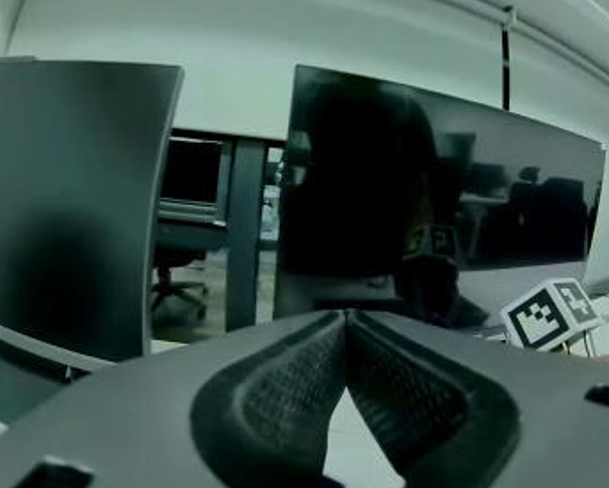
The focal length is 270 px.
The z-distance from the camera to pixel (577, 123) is 0.755 metres.
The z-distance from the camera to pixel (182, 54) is 0.605 metres.
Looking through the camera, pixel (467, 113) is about 0.290 metres away.
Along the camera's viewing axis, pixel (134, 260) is 0.253 metres out.
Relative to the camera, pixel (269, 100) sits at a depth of 0.662 metres.
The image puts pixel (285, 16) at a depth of 0.595 metres.
